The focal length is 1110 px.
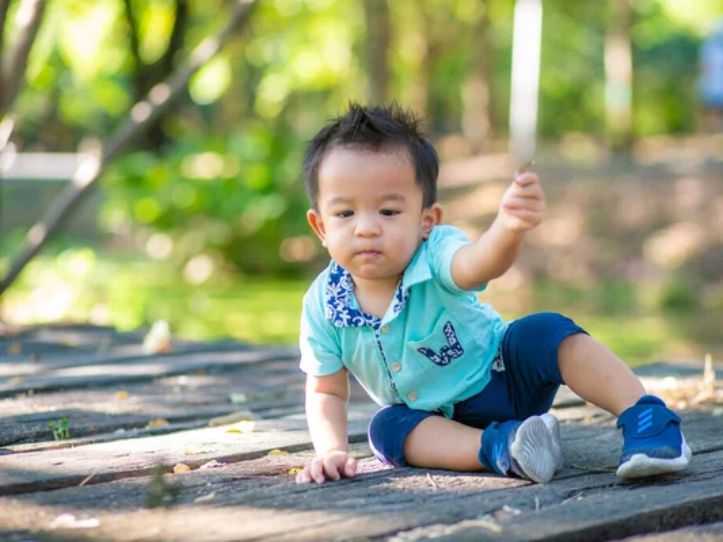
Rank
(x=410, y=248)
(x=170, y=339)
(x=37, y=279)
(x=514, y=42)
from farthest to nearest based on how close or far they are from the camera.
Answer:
1. (x=514, y=42)
2. (x=37, y=279)
3. (x=170, y=339)
4. (x=410, y=248)

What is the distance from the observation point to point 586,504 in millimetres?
2043

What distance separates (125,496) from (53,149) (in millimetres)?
33867

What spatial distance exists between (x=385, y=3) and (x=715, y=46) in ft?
22.7

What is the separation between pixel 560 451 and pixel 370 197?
2.26 ft

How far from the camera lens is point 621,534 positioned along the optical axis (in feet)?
6.31

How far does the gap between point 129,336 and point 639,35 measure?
2408 centimetres

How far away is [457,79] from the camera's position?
102ft

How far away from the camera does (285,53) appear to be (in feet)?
66.0

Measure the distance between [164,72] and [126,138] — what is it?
12.9 meters

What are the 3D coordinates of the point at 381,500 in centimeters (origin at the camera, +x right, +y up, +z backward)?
(4, -44, -211)

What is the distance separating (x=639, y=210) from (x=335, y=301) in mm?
12414

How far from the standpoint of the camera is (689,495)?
2.09 m

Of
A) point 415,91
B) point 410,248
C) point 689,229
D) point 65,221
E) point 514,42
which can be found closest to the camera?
point 410,248

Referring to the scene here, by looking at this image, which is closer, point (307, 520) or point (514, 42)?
point (307, 520)

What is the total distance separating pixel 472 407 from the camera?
261cm

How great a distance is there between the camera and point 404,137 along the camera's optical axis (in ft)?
8.22

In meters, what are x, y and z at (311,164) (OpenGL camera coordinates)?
(-0.12, 0.25, -2.56)

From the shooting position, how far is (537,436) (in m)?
2.29

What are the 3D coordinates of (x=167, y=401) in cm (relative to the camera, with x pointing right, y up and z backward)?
(-58, -39, -336)

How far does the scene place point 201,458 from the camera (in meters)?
2.47

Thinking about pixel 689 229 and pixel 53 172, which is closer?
pixel 689 229

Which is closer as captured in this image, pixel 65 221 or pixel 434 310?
pixel 434 310
